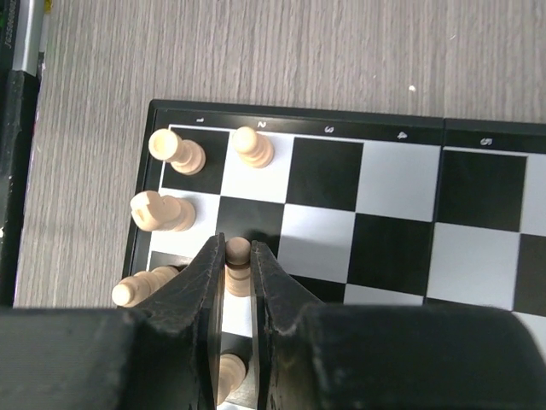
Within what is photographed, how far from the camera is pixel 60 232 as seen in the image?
20.9cm

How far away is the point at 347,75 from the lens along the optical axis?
189 mm

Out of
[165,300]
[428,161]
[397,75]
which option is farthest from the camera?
[397,75]

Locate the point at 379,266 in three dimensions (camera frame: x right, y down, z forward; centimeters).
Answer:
(4.6, 2.6, 16.3)

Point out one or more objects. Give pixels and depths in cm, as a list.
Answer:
- pale pawn [238,253]: 13.9 cm

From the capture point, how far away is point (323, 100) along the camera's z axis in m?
0.19

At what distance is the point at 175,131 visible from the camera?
7.27 inches

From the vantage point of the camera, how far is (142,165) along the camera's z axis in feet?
0.61

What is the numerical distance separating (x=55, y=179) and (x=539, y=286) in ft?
0.82

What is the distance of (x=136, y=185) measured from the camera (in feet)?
0.61

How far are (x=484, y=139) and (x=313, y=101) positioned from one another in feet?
0.26

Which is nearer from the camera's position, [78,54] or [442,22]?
[442,22]

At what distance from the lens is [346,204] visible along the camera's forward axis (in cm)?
16.8

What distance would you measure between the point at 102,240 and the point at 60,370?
0.631 feet

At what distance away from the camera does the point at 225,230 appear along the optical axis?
0.577 feet

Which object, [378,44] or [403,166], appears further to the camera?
[378,44]

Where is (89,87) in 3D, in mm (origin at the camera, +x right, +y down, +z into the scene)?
(-111, -71, 214)

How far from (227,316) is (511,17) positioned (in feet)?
0.63
